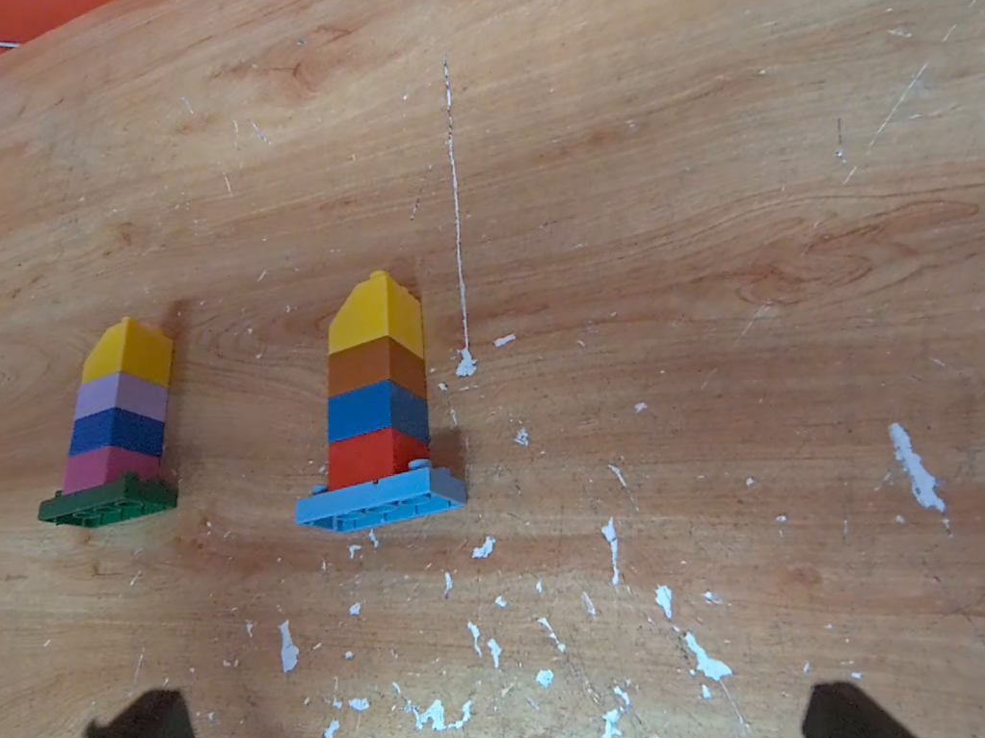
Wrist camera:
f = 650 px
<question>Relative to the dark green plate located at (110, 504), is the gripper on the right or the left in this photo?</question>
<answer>Right</answer>
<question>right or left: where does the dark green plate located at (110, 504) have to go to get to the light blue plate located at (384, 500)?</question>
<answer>Right</answer>
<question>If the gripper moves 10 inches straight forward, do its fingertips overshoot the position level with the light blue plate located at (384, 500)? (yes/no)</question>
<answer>Yes</answer>
